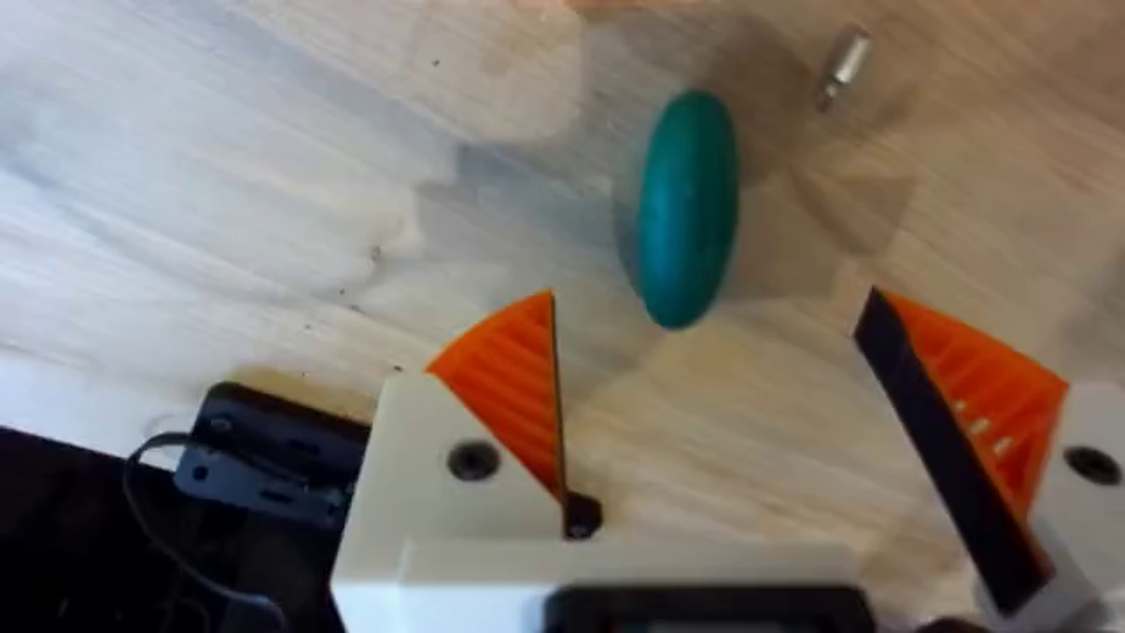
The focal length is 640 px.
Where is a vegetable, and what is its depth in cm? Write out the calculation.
Location: (686, 206)
Edge pixels: (675, 327), (701, 92)
Apparent span = √((701 - 675)² + (327 - 92)²) = 236 px
Real span ≈ 8.5 cm
Distance = focal length · real span / apparent span = 640 · 8.5 / 236 = 23.1 cm
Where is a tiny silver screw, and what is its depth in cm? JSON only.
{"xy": [846, 67], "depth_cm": 21.7}
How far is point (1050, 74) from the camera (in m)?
0.22
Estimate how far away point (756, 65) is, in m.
0.22
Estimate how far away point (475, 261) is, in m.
0.25
